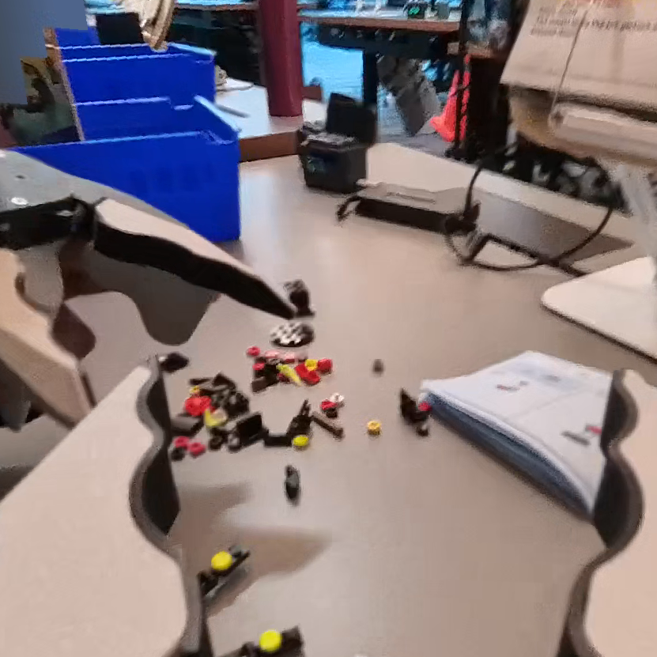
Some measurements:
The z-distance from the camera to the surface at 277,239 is 67 centimetres.
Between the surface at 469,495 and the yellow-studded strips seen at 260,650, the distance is 13 centimetres.
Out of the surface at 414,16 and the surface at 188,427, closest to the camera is the surface at 188,427.
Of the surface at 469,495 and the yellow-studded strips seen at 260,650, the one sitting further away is the surface at 469,495.
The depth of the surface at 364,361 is 44 centimetres.
